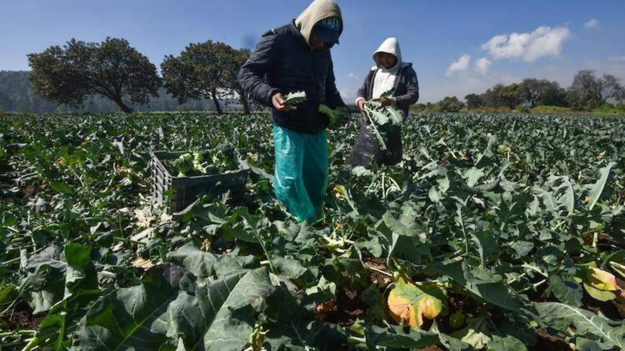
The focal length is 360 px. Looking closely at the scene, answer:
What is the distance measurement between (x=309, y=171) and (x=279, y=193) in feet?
1.06

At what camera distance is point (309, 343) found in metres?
1.24

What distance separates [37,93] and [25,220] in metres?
58.8

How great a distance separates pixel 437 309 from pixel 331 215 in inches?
40.2

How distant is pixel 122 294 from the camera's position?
3.59ft

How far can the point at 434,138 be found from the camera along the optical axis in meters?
7.39

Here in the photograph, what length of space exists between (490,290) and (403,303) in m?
0.41

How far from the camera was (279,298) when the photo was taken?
46.8 inches

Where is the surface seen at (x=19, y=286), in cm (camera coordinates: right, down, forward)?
(-129, 49, 158)

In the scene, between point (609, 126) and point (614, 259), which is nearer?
point (614, 259)

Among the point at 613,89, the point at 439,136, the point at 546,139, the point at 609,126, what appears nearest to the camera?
the point at 546,139

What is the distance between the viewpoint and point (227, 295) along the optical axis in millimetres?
1117

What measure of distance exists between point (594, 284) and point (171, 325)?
218 cm

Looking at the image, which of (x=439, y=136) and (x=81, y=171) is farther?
(x=439, y=136)

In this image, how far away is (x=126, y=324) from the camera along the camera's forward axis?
3.47 feet

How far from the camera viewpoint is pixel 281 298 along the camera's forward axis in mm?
1193

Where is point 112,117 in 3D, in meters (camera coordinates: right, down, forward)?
(-10.79, -3.12, 19.30)

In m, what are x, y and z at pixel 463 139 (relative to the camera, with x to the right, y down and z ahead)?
(2.64, -0.62, 6.25)

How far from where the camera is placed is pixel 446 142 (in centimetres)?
649

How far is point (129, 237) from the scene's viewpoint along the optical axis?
8.50 feet

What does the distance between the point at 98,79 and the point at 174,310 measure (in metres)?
59.6

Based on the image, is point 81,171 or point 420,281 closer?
point 420,281

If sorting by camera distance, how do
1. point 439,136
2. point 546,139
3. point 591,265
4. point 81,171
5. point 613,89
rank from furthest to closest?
point 613,89 > point 439,136 > point 546,139 > point 81,171 > point 591,265
